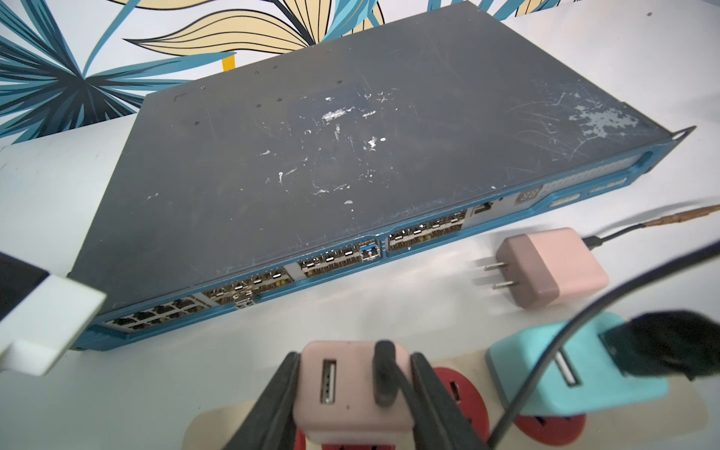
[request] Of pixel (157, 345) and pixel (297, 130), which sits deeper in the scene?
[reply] Pixel (297, 130)
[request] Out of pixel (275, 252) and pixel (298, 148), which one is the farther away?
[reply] Pixel (298, 148)
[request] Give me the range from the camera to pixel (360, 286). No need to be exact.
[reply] 195 mm
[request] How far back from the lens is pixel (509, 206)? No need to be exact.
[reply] 191 mm
